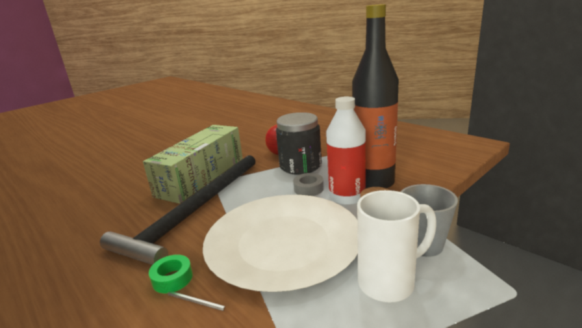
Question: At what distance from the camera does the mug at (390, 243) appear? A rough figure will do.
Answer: 39 centimeters

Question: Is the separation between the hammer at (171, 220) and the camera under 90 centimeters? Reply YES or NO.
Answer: YES

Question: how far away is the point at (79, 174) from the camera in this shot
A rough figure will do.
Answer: 83 centimeters

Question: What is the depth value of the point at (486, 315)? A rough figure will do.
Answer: 129 centimeters

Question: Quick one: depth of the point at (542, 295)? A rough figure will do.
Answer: 136 centimeters

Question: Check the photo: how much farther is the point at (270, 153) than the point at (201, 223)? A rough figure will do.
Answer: 24 centimeters

